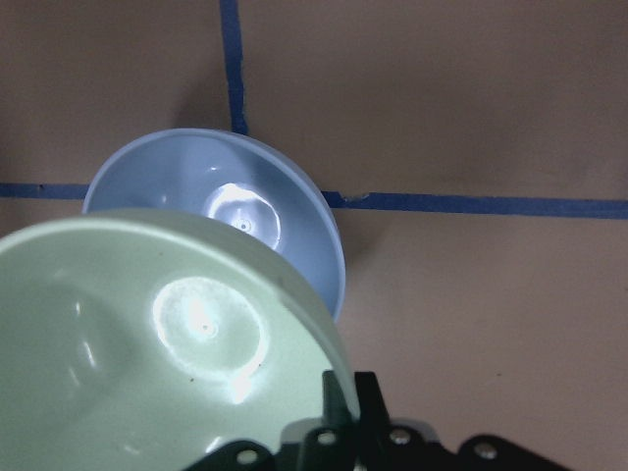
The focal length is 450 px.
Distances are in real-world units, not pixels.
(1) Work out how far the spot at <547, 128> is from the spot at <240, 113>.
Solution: 15.4 centimeters
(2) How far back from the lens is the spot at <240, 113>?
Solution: 24.4 centimeters
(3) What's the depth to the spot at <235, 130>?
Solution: 24.8 centimeters
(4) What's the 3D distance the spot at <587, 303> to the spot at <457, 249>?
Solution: 7.7 centimeters
